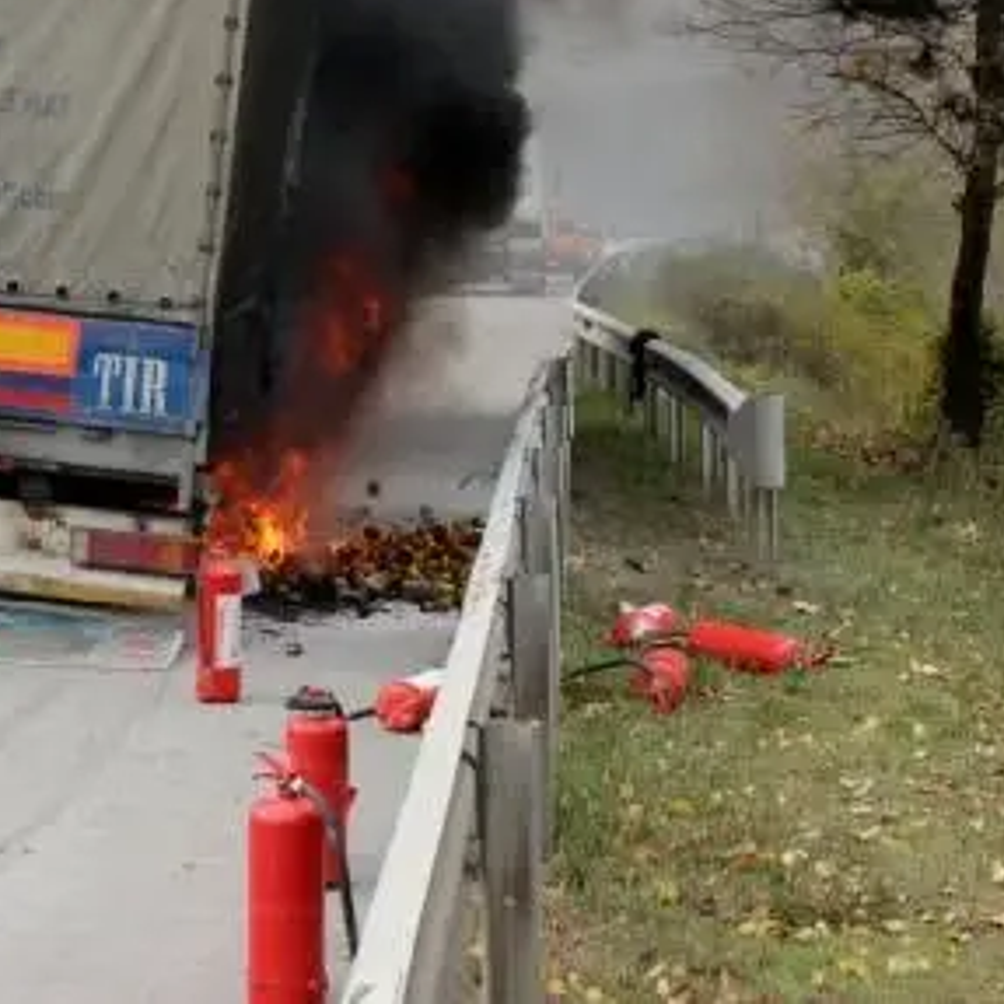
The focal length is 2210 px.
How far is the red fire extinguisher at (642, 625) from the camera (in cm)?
848.4
